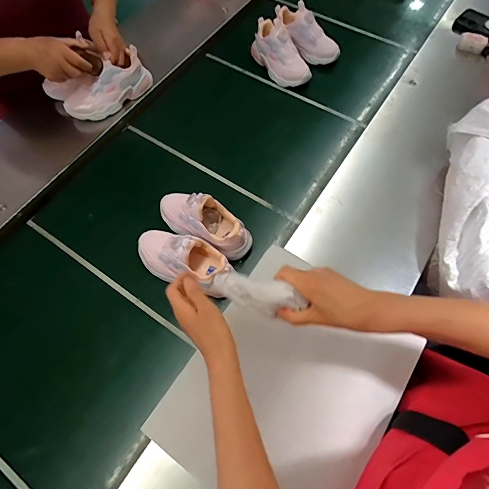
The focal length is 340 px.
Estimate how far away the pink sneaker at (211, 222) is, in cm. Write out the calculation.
Edge pixels: (161, 199), (252, 245)
Actual size across the view: about 19.8 cm
Apparent size = sqrt((252 - 161)^2 + (245 - 199)^2) = 102 px
Distance from the camera = focal length * actual size / apparent size = 340 * 19.8 / 102 = 66.0 cm
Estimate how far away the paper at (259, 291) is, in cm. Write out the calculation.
Edge pixels: (214, 278), (305, 308)
Actual size across the view: about 12.4 cm
Apparent size = sqrt((305 - 214)^2 + (308 - 278)^2) = 96 px
Distance from the camera = focal length * actual size / apparent size = 340 * 12.4 / 96 = 43.9 cm
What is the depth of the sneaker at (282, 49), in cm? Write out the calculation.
Edge pixels: (259, 17), (299, 85)
Actual size across the view: about 20.2 cm
Apparent size = sqrt((299 - 259)^2 + (85 - 17)^2) = 79 px
Distance from the camera = focal length * actual size / apparent size = 340 * 20.2 / 79 = 86.9 cm
